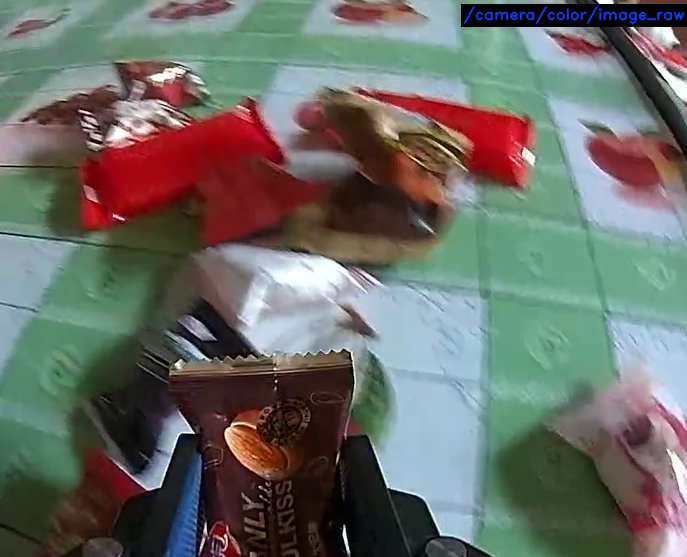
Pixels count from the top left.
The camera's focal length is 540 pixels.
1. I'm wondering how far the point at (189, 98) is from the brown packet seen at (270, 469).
~0.284 meters
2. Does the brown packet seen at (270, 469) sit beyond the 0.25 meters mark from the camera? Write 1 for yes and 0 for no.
0
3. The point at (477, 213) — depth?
~0.261 meters
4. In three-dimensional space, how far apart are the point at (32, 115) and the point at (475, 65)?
~0.336 meters
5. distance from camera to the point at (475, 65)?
~0.385 meters
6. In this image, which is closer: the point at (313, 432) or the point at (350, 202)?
The point at (313, 432)
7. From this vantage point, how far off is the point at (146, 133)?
~0.284 meters
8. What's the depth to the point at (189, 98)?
~0.325 meters
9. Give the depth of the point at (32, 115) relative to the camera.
~0.335 meters
